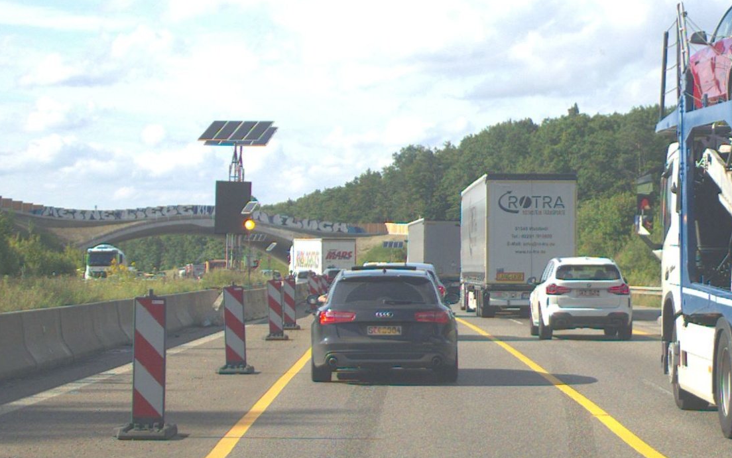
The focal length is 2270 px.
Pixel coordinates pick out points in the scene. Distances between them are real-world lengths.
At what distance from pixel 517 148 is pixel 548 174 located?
113 cm

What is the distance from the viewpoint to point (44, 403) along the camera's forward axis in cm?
2418

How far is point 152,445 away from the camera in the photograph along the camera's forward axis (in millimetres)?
18801

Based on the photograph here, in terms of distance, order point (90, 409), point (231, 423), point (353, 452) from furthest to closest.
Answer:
point (90, 409) > point (231, 423) > point (353, 452)

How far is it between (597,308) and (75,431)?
1010 inches

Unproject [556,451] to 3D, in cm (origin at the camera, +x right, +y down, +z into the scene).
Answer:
(155, 179, 1840)

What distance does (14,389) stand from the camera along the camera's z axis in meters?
27.2

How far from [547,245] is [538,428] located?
42.5 meters

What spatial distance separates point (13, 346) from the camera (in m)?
29.7

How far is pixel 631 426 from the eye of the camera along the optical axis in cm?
2093

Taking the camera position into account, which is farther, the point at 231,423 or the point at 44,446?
the point at 231,423

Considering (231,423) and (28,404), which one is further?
(28,404)

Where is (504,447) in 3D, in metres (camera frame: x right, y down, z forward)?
(1.14, 1.78, 18.64)

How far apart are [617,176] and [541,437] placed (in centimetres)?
4349

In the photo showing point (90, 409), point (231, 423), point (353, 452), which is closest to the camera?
point (353, 452)

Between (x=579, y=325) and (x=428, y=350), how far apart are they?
18286 millimetres

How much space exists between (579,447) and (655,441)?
939 millimetres

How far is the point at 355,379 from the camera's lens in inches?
1112

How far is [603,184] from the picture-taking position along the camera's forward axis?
63.0m

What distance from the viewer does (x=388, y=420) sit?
71.0 ft

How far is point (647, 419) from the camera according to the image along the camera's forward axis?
71.7ft

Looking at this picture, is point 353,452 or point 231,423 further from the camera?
point 231,423

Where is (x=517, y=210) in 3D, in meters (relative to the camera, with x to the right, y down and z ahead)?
(4.22, -0.53, 63.13)
